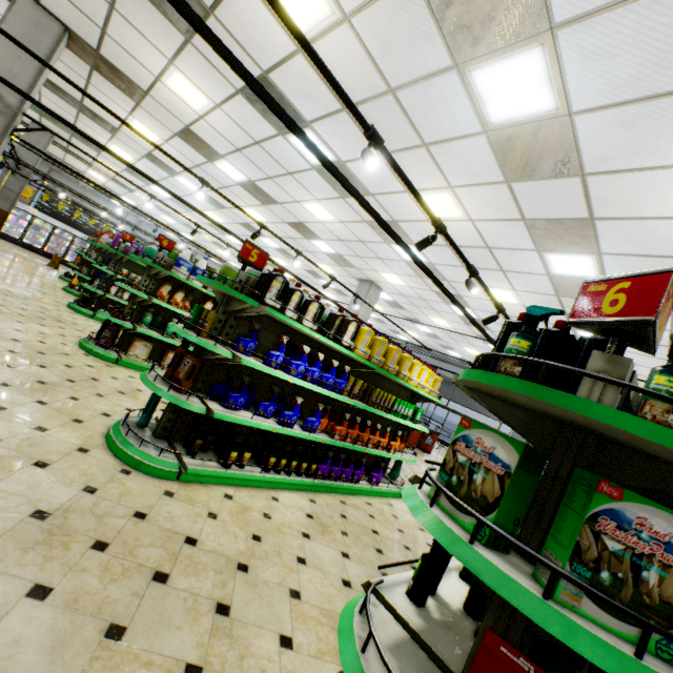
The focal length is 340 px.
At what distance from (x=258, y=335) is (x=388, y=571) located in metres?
2.94

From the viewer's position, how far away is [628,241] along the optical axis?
15.5ft

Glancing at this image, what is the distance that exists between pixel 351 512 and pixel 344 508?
0.36 ft

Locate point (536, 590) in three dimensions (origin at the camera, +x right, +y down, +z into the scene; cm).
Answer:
(60, 75, 100)

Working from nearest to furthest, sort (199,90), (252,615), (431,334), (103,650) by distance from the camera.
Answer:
(103,650), (252,615), (199,90), (431,334)

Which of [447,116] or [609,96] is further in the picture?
[447,116]

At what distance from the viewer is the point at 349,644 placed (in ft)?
4.34

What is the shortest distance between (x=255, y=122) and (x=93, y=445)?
226 inches

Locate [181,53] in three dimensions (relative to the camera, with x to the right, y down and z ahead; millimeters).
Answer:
(-2402, -4389, 5211)

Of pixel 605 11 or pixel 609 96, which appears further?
pixel 609 96

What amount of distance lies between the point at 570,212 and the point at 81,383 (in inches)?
279

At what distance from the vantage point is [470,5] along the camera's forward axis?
2.93 meters

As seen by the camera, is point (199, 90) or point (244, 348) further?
point (199, 90)

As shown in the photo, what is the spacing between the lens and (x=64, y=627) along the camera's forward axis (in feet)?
5.29

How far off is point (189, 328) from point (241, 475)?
5.68ft

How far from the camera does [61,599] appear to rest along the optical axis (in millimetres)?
1726

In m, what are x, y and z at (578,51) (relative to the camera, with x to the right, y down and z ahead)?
(2.08, -2.45, 2.88)

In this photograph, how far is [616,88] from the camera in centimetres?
302

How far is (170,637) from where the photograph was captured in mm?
1797

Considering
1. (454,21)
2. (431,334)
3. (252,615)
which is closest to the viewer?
(252,615)

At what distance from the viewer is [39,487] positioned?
7.85 ft

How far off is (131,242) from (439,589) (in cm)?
1080

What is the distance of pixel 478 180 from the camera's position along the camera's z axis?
490 centimetres
